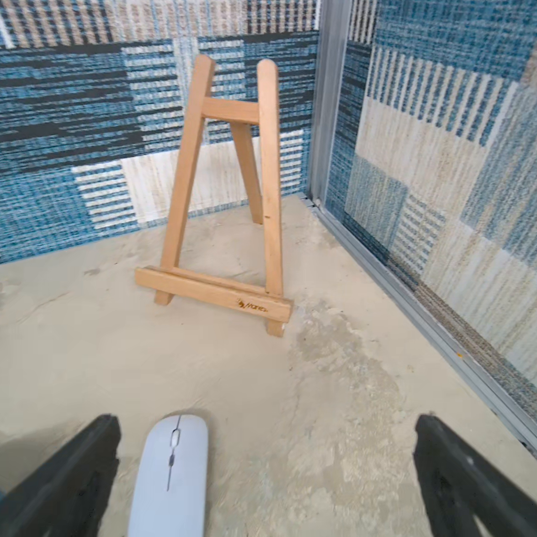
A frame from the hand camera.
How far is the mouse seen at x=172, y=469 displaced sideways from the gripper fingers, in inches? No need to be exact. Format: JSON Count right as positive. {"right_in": -3}
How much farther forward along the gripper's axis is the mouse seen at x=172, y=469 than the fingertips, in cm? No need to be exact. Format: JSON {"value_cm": 9}
